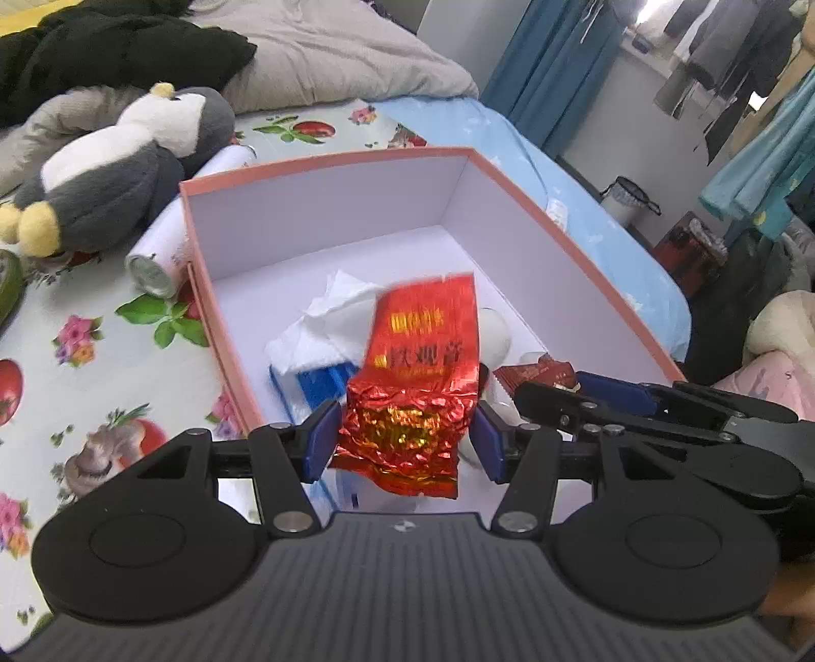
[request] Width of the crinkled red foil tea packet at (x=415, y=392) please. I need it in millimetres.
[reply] About 49 millimetres.
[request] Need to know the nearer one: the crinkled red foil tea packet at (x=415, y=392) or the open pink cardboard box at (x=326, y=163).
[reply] The crinkled red foil tea packet.
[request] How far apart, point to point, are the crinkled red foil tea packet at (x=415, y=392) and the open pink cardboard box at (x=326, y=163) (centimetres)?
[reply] About 24.6 centimetres.
